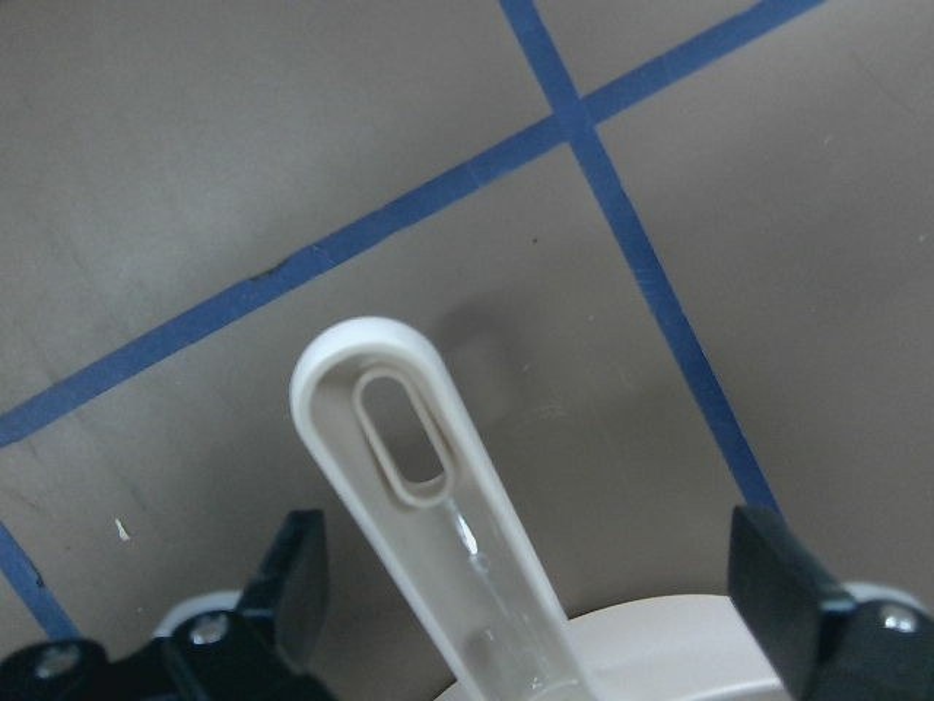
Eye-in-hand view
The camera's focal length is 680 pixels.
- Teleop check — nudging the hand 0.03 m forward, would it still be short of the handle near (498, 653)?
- yep
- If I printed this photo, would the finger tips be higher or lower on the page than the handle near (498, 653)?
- higher
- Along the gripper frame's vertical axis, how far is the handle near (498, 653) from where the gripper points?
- down: 0.087 m
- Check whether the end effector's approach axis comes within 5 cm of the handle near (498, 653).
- nope
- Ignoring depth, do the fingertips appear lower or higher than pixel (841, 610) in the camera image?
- higher
